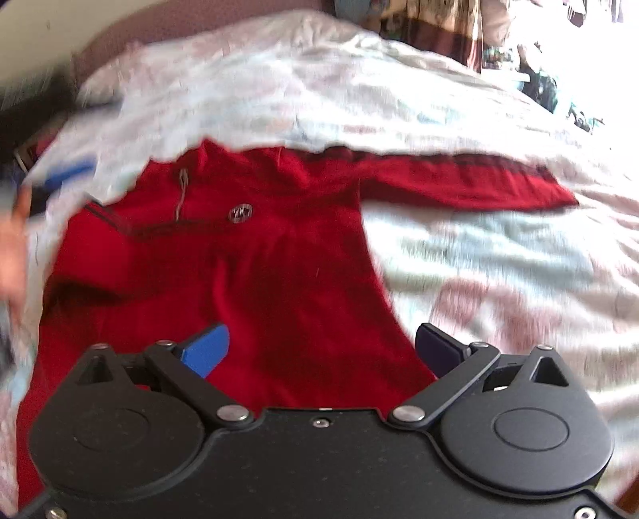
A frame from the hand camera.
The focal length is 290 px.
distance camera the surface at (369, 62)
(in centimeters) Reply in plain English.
The camera is separated from the surface at (369, 62) by 80.1 cm.

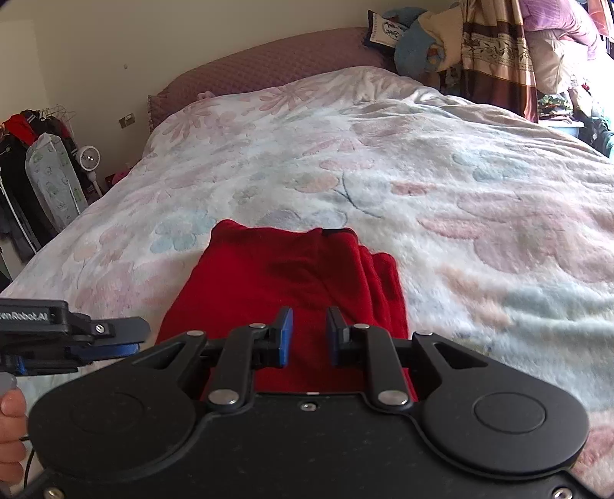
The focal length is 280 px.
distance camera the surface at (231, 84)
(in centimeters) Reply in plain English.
The camera is separated from the surface at (231, 84) by 160.4 cm.

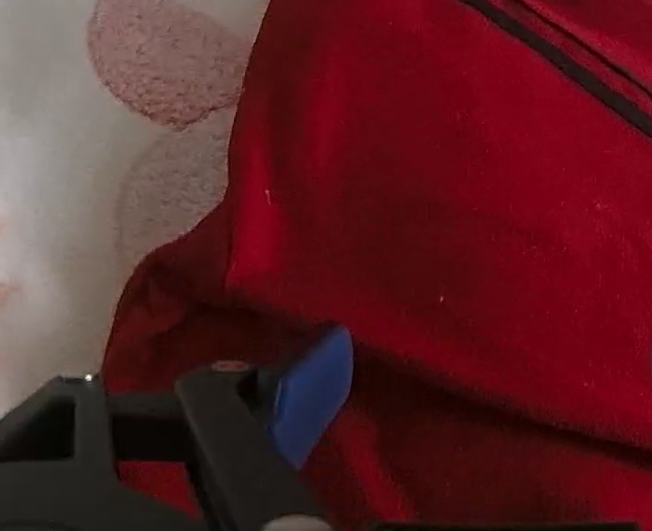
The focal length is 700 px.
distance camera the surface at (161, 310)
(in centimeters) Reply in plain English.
The camera is separated from the surface at (161, 310) by 17.2 cm.

